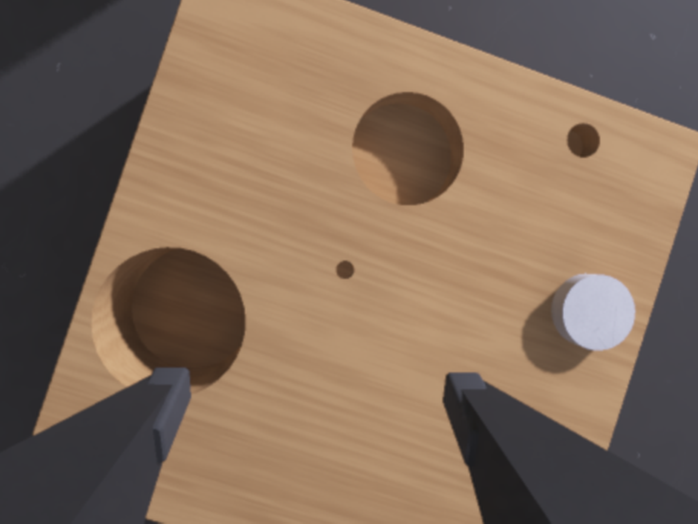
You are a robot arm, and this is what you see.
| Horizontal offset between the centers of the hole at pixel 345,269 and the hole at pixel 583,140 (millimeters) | 93 |
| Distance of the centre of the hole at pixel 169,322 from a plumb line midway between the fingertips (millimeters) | 46 |
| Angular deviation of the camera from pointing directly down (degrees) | 7 |
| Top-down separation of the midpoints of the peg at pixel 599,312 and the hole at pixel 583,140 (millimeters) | 58 |
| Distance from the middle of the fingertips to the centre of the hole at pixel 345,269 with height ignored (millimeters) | 28 |
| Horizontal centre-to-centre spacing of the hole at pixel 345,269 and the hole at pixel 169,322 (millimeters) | 59 |
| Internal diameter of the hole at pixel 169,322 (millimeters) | 49 |
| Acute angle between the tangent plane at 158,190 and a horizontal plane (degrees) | 0 |
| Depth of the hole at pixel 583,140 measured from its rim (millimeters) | 10 |
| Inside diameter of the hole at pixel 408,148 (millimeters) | 38 |
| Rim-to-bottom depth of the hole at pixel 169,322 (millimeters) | 38 |
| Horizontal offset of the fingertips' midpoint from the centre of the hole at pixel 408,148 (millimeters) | 74 |
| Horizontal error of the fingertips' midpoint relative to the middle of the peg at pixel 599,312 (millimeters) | 95 |
